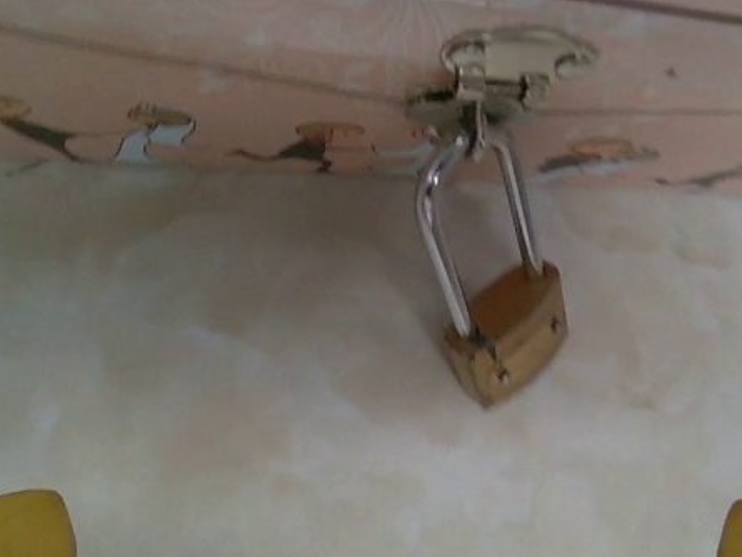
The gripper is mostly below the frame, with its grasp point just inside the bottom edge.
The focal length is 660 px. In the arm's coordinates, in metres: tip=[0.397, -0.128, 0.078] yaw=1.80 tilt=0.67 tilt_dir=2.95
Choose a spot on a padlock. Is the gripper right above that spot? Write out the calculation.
Padlock: at (509, 339)
Where the gripper would land: (312, 474)
Offset right in the picture ≈ 0.038 m
Offset up in the picture ≈ 0.030 m
Picture right, in the arm's axes = (cos(yaw), sin(yaw)) = (cos(1.80), sin(1.80)) = (-0.227, 0.974)
Picture up, in the arm's axes = (-sin(yaw), cos(yaw)) = (-0.974, -0.227)
Move = offset right × picture right + offset up × picture up = 0.038 × (-0.227, 0.974) + 0.030 × (-0.974, -0.227) = (-0.038, 0.030) m
New position = tip + move = (0.397, -0.128) + (-0.038, 0.030) = (0.359, -0.098) m
Distance to move = √((-0.038)² + 0.030²) = 0.048 m
Lined up (within 0.02 m)? 0.048 ≥ 0.02, so no
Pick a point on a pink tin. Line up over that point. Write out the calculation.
Pink tin: at (202, 54)
Where the gripper would land: (312, 474)
Offset right in the picture ≈ -0.030 m
Offset up in the picture ≈ 0.066 m
Picture right, in the arm's axes = (cos(yaw), sin(yaw)) = (cos(1.80), sin(1.80)) = (-0.227, 0.974)
Picture up, in the arm's axes = (-sin(yaw), cos(yaw)) = (-0.974, -0.227)
Move = offset right × picture right + offset up × picture up = -0.030 × (-0.227, 0.974) + 0.066 × (-0.974, -0.227) = (-0.057, -0.044) m
New position = tip + move = (0.397, -0.128) + (-0.057, -0.044) = (0.340, -0.172) m
Distance to move = √((-0.057)² + (-0.044)²) = 0.072 m
Lined up before moving (within 0.02 m)? 0.072 ≥ 0.02, so no
